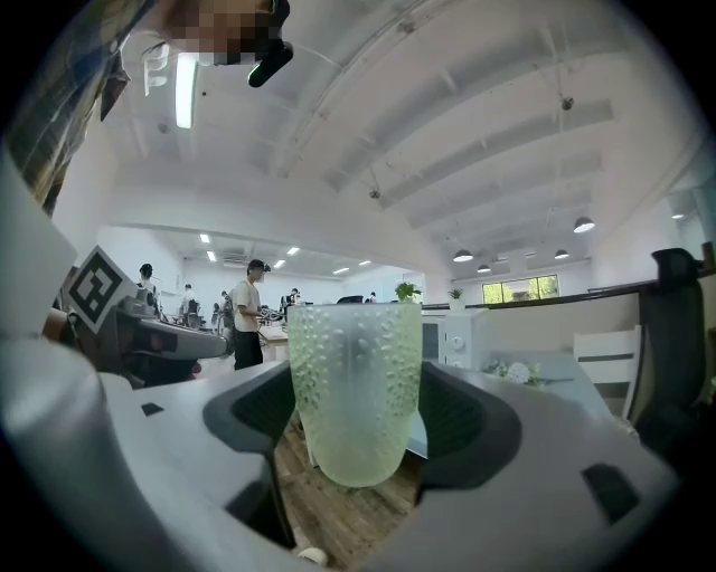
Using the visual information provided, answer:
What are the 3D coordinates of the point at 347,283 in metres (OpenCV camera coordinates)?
(-0.462, 0.033, 6.472)

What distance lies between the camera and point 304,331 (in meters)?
0.07

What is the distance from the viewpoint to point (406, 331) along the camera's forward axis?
0.07m

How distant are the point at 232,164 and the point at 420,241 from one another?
5.37m

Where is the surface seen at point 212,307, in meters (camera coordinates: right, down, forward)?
(-5.155, 0.893, 4.767)

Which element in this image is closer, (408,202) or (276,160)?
(276,160)

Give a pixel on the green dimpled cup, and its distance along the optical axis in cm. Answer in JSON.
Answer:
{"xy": [356, 391], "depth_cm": 6.8}

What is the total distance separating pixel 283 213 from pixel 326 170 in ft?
3.98

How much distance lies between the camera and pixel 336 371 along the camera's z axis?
0.224 feet

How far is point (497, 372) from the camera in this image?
404 millimetres

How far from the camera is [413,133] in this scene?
213.4 cm

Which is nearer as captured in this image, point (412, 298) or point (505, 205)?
point (412, 298)

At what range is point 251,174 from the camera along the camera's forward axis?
248.1 cm

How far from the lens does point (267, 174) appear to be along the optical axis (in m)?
2.66

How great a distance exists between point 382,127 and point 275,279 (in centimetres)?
551.7

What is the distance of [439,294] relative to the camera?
5.72 m

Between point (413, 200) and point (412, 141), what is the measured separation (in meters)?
1.73

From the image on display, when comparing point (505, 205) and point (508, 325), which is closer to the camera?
point (508, 325)
